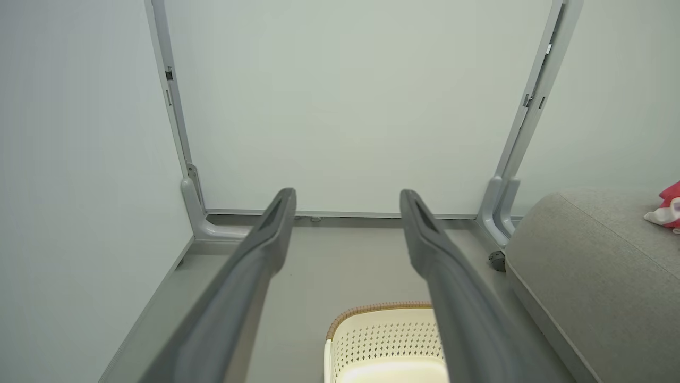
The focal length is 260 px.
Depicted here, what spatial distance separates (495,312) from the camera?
0.199ft

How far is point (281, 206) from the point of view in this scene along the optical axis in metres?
0.10

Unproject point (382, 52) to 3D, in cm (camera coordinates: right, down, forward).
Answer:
(10.9, -33.0, 65.4)

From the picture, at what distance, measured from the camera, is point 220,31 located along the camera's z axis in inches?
23.74

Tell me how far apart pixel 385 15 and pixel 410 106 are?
0.760 feet

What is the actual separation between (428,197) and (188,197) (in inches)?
27.94

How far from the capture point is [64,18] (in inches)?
12.22

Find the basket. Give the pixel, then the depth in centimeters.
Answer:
(385,340), 51.1 centimeters

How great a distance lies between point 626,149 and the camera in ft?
2.69

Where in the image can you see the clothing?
(669,210)

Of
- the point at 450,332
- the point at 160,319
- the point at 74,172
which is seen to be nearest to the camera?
the point at 450,332

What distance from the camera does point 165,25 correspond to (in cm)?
58.2

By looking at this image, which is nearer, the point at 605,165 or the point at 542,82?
the point at 542,82

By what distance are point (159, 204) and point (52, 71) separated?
31.2cm

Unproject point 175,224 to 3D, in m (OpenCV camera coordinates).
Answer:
(-0.395, 0.099, 0.618)

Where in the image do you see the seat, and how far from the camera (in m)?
(594,266), 0.446 m

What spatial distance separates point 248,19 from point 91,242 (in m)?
0.55

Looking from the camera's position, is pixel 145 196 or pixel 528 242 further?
pixel 528 242

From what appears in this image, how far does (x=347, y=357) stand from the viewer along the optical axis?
1.625ft

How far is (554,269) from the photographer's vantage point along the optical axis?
52.0 cm
